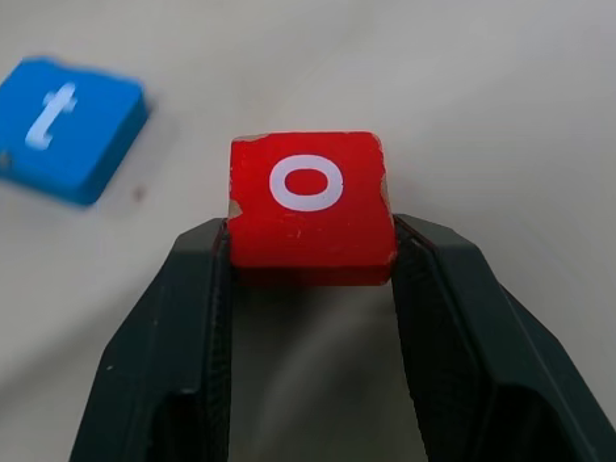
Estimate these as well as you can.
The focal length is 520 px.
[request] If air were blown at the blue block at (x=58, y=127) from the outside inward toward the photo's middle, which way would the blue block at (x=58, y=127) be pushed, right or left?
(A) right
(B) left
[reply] (A)
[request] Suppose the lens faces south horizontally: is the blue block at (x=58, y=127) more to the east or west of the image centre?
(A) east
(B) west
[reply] (A)
